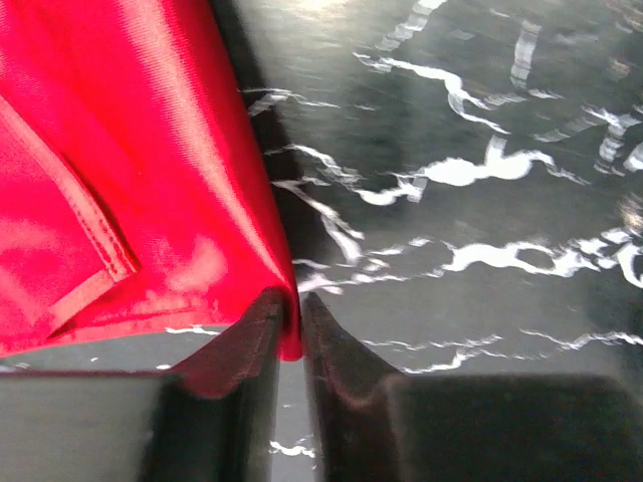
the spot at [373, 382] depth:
7.4 cm.
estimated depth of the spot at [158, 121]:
13.9 cm.
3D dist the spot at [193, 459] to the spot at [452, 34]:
12.2 cm.
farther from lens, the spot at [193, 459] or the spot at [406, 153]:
The spot at [406, 153].
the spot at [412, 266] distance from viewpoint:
16.4 cm.
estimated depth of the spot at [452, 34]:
12.3 cm.
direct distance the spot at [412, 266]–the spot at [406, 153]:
4.4 cm.
